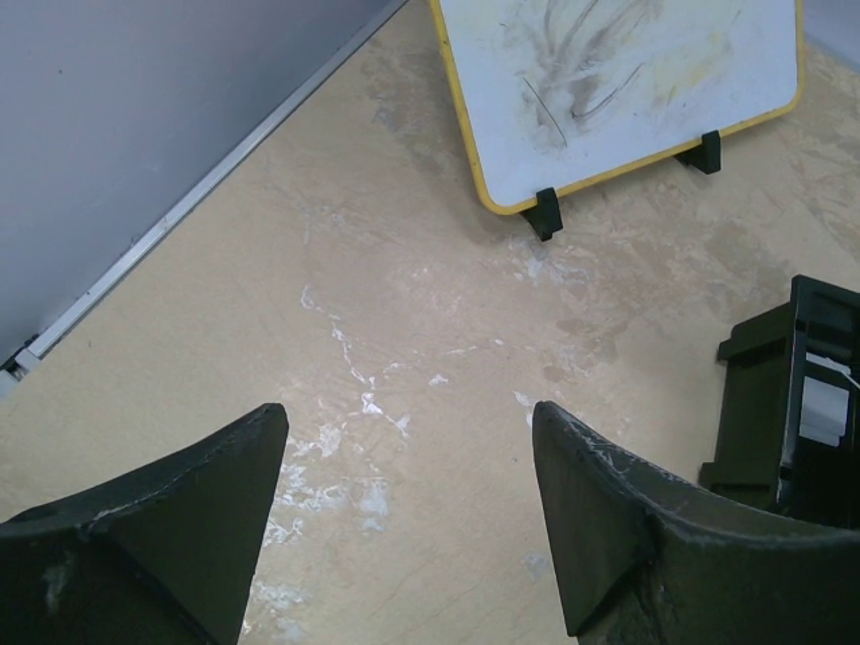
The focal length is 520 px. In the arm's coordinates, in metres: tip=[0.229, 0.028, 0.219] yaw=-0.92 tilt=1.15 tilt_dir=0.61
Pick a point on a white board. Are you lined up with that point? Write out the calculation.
White board: pixel (578, 93)
Going straight down, the gripper lands at: (392, 461)
Offset right in the picture ≈ 0.121 m
Offset up in the picture ≈ 0.243 m
Picture right, in the arm's axes = (cos(yaw), sin(yaw)) = (cos(-0.92), sin(-0.92)) = (0.606, -0.796)
Picture up, in the arm's axes = (-sin(yaw), cos(yaw)) = (0.796, 0.606)
Move = offset right × picture right + offset up × picture up = 0.121 × (0.606, -0.796) + 0.243 × (0.796, 0.606) = (0.267, 0.051) m
Goal = tip + move = (0.229, 0.028) + (0.267, 0.051) = (0.496, 0.079) m
Distance to move = √(0.267² + 0.051²) = 0.272 m
Lined up (within 0.02 m)? 0.272 ≥ 0.02, so no
